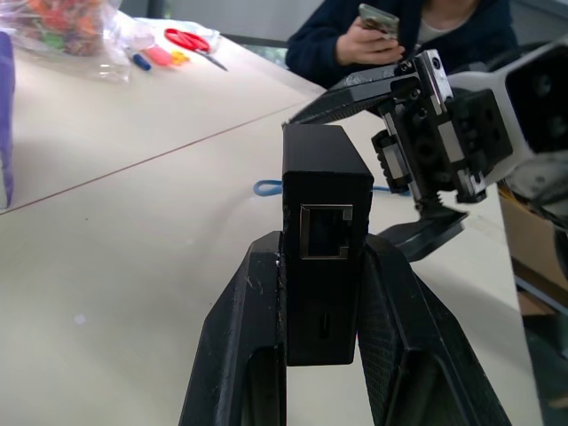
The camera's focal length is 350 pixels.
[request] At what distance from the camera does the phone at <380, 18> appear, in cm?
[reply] About 62.0 cm.
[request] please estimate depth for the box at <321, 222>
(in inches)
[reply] About 3.1 in.
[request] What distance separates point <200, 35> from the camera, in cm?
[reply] About 64.0 cm.
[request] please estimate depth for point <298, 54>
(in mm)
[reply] About 771 mm.
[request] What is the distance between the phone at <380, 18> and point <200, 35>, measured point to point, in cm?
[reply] About 32.8 cm.
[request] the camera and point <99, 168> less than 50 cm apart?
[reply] Yep.
